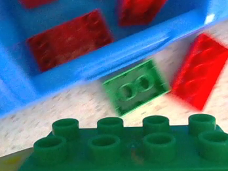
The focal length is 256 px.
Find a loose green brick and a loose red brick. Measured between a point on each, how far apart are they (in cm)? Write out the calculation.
Loose green brick: pixel (135, 86), depth ≈ 21.1 cm
Loose red brick: pixel (201, 71), depth ≈ 22.1 cm
Difference in the image plane ≈ 5.8 cm
Depth difference = 22.1 − 21.1 = 1.0 cm
Straight-line distance = √(difference in the image plane² + depth difference²) = √(5.8² + 1.0²) = 5.9 cm
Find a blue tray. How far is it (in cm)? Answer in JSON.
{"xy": [118, 54], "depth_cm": 17.6}
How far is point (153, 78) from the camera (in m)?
0.215
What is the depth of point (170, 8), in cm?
22.9
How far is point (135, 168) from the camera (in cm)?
6.6
